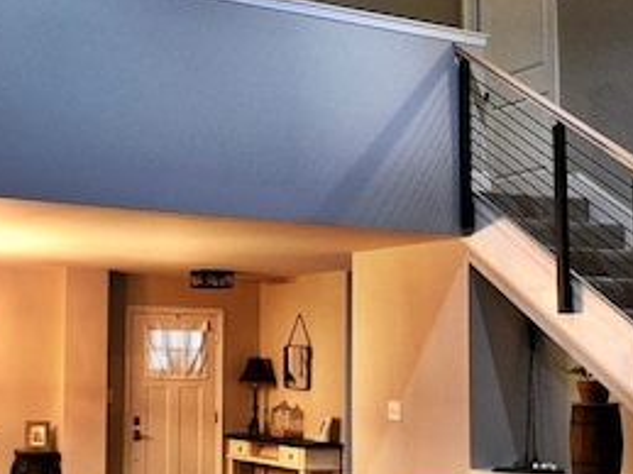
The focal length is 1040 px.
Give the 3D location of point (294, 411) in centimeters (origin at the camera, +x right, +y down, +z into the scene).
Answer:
(-20, 156, 921)

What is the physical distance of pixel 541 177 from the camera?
677 cm

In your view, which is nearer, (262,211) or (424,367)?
(262,211)

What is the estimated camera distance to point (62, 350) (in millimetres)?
8648

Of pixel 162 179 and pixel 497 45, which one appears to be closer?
pixel 162 179

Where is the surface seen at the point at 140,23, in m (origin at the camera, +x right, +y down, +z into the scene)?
(-0.86, -1.04, 5.03)

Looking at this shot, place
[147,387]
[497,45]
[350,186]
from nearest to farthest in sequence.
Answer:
[350,186]
[497,45]
[147,387]

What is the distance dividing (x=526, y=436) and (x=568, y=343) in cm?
95

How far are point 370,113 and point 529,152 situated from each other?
1554 mm

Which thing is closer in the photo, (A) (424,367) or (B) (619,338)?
(B) (619,338)

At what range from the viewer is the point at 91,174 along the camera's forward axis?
4818mm

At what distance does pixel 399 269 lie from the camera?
663 centimetres

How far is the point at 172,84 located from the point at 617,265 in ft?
8.73

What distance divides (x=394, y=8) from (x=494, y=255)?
2808mm

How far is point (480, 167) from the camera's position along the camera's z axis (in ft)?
20.4

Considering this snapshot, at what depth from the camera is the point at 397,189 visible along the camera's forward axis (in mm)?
5871

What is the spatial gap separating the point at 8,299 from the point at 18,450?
129 centimetres

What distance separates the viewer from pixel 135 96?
4972 mm

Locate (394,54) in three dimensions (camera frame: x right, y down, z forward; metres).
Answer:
(0.42, -1.01, 5.94)

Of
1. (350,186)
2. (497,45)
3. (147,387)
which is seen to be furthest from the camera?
(147,387)

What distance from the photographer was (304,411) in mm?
9140

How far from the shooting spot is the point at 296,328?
9.41 m

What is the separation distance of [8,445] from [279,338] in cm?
267
